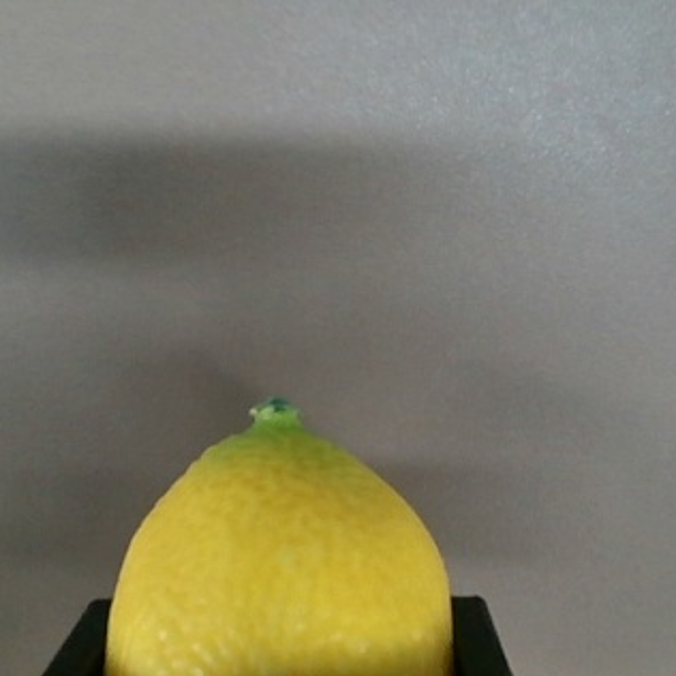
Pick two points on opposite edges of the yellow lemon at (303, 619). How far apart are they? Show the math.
True span ~ 5.6 cm
Endpoints: (110, 619), (450, 619)
Span in pixels = 450 - 110 = 340 px
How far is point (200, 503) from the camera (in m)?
0.141
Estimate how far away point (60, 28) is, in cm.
18.6
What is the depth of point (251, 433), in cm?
16.0
